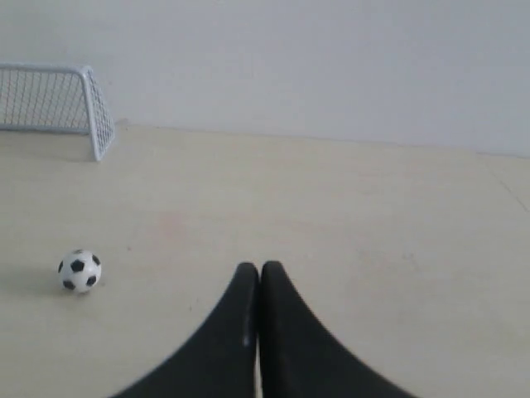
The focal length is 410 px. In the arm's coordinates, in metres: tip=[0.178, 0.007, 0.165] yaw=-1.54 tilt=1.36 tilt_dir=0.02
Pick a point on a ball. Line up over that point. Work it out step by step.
Ball: at (79, 267)
Spot straight below the gripper: below the image
Offset right in the image: about -0.147 m
Offset up in the image: about 0.179 m
Image right, in the arm's axes = (cos(yaw), sin(yaw)) = (cos(-1.54), sin(-1.54)) = (0.031, -1.000)
Image up, in the arm's axes = (-sin(yaw), cos(yaw)) = (1.000, 0.031)
Move = offset right * image right + offset up * image up = -0.147 * (0.031, -1.000) + 0.179 * (1.000, 0.031) = (0.174, 0.153) m
Goal = tip + move = (0.178, 0.007) + (0.174, 0.153) = (0.352, 0.160) m
Distance to move = sqrt(0.174^2 + 0.153^2) = 0.232 m
Lined up before moving (within 0.02 m)? 0.232 >= 0.02, so no
